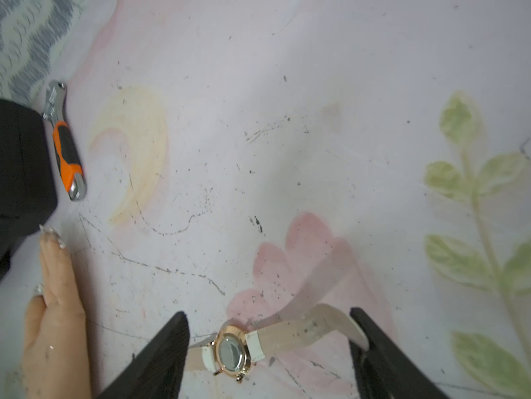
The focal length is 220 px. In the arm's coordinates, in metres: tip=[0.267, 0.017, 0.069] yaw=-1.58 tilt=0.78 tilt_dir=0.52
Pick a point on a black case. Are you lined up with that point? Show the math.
Black case: at (2, 183)
Where the gripper would land if it went straight down: (307, 295)
Offset right in the picture ≈ -0.357 m
Offset up in the picture ≈ 0.093 m
Picture right, in the arm's axes = (cos(yaw), sin(yaw)) = (cos(-1.58), sin(-1.58)) = (-0.009, -1.000)
Picture up, in the arm's axes = (-sin(yaw), cos(yaw)) = (1.000, -0.009)
Move = offset right × picture right + offset up × picture up = -0.357 × (-0.009, -1.000) + 0.093 × (1.000, -0.009) = (0.096, 0.356) m
Target = tip + move = (0.267, 0.017) + (0.096, 0.356) = (0.363, 0.373) m
Length of the move = √(0.096² + 0.356²) = 0.369 m
Lined up (within 0.02 m)? 0.369 ≥ 0.02, so no
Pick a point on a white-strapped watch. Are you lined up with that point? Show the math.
White-strapped watch: at (230, 355)
Where the gripper would land if it went straight down: (307, 295)
Offset right in the picture ≈ -0.061 m
Offset up in the picture ≈ -0.046 m
Picture right, in the arm's axes = (cos(yaw), sin(yaw)) = (cos(-1.58), sin(-1.58)) = (-0.009, -1.000)
Picture up, in the arm's axes = (-sin(yaw), cos(yaw)) = (1.000, -0.009)
Move = offset right × picture right + offset up × picture up = -0.061 × (-0.009, -1.000) + (-0.046) × (1.000, -0.009) = (-0.045, 0.061) m
Target = tip + move = (0.267, 0.017) + (-0.045, 0.061) = (0.222, 0.078) m
Length of the move = √((-0.045)² + 0.061²) = 0.076 m
Lined up (within 0.02 m)? 0.076 ≥ 0.02, so no
